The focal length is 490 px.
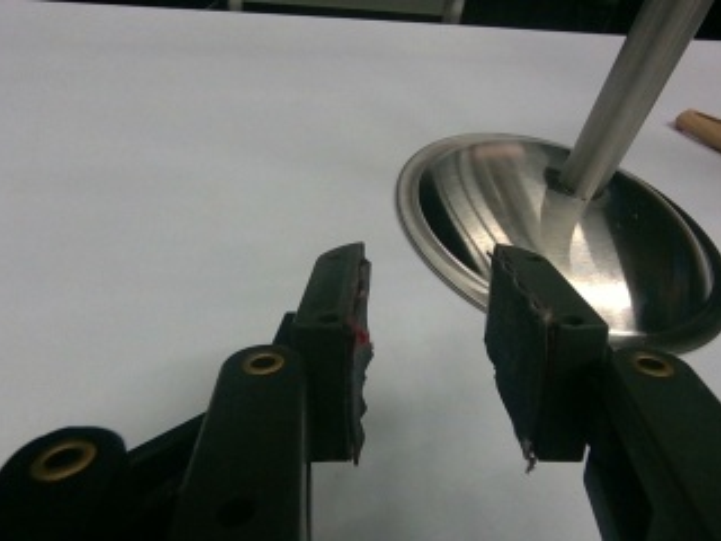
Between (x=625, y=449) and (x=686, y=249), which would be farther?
(x=686, y=249)

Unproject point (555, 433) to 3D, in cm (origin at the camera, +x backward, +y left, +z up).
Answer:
(-7.5, -3.1, -2.6)

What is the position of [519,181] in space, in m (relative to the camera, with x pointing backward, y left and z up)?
(-0.228, -0.075, 0.042)

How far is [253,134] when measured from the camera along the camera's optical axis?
0.237m

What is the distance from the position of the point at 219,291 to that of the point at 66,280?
4.7 centimetres

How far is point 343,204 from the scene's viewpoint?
206 millimetres

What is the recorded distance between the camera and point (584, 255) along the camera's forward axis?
0.194m

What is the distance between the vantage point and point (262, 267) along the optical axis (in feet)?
0.569

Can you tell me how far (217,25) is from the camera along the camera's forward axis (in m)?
0.327

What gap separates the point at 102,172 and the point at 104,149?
0.017m

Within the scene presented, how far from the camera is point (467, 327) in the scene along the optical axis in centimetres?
16.5

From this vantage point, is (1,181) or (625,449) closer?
(625,449)

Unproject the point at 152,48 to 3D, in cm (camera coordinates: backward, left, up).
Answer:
(-28.8, 12.1, 12.9)

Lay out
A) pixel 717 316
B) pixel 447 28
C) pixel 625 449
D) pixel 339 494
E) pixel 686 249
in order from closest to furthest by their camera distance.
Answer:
pixel 625 449 < pixel 339 494 < pixel 717 316 < pixel 686 249 < pixel 447 28

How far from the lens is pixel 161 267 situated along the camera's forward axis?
167 millimetres

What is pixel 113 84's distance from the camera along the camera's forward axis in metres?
0.251

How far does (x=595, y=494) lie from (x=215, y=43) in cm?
32.0

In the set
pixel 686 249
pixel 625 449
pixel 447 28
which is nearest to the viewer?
pixel 625 449

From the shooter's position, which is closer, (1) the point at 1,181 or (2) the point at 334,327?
(2) the point at 334,327

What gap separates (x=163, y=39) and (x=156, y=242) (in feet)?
0.614

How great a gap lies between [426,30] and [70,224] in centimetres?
31.2

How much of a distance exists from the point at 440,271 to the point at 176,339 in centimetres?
9.2

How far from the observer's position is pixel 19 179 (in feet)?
0.622
